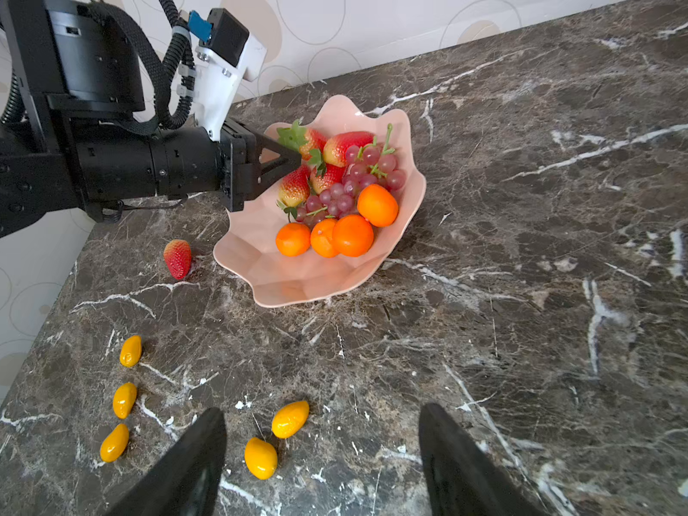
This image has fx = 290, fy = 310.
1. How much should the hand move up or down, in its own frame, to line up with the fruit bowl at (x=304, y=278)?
3.2 inches down
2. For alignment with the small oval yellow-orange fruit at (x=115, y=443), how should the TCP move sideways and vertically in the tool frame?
9.8 inches to the left and 10.3 inches down
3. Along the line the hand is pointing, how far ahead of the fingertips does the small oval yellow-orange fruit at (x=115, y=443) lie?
6.2 inches
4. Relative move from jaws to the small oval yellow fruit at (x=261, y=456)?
2.2 inches to the left, 7.6 inches down and 4.0 inches forward
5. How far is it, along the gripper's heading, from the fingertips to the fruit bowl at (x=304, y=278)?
8.6 inches
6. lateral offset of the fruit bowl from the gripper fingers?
0.7 inches to the left
